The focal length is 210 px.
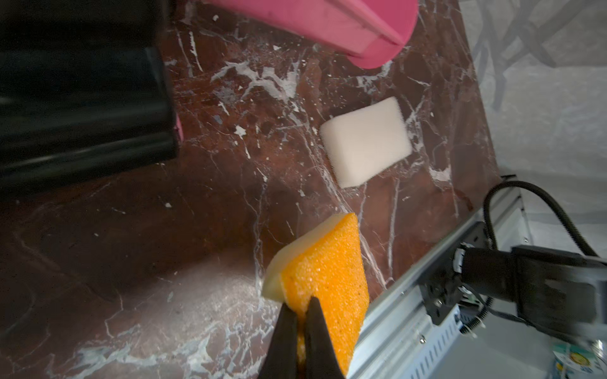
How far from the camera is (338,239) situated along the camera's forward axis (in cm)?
12.1

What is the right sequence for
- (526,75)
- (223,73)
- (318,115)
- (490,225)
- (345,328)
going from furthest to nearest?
(526,75) > (490,225) > (318,115) > (223,73) > (345,328)

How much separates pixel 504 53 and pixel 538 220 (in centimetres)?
36.2

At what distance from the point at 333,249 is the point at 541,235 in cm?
66.5

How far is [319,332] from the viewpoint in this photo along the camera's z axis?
0.236 feet

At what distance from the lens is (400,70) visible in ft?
1.045

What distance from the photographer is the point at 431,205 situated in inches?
12.91

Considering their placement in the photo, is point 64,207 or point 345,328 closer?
point 345,328

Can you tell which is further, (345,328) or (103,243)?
(103,243)

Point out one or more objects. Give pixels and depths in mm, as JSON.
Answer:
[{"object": "white rectangular foam block", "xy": [365, 141], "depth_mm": 233}]

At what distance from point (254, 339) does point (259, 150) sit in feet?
0.517

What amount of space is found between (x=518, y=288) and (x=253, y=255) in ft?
1.054

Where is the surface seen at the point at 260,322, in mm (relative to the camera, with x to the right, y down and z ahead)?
(-37, 112, 189)

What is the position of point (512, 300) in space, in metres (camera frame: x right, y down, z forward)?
(0.270, 0.134, 0.271)

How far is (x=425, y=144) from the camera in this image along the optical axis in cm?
33.3

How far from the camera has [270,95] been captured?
0.210m

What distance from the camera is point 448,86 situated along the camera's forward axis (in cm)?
38.2

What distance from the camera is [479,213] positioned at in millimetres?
400
